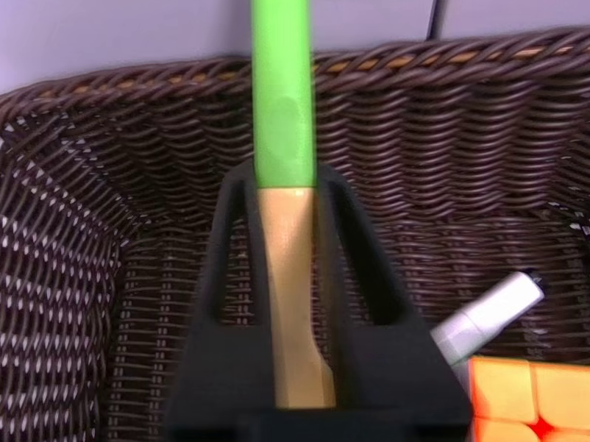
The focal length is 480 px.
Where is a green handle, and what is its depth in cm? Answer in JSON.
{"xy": [282, 93], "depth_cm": 11.8}
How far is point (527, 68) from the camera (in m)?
0.159
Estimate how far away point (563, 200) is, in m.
0.219
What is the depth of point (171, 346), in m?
0.239
